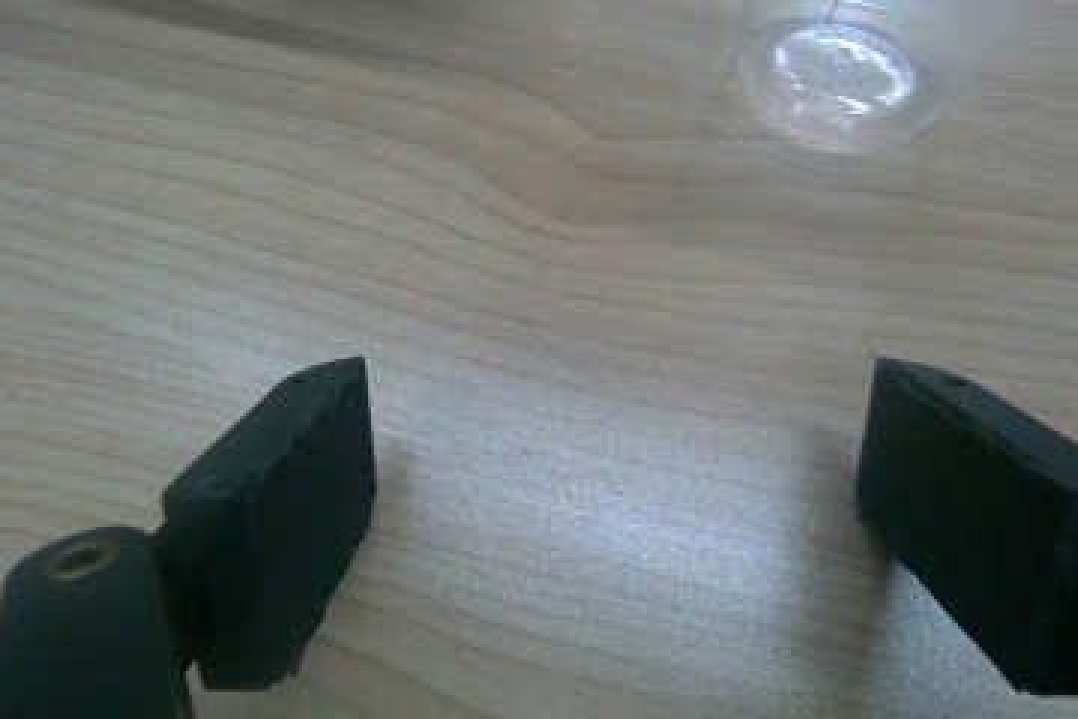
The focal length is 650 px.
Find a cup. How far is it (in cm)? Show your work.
Pixel: (860, 67)
Endpoints: (744, 77), (971, 77)
Apparent size = 971 - 744 = 227 px
Real size ≈ 5.3 cm
Depth = focal length × real size / apparent size = 650 × 5.3 / 227 = 15.2 cm
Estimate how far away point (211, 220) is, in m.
0.131
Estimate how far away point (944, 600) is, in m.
0.074
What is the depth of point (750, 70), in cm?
15.2
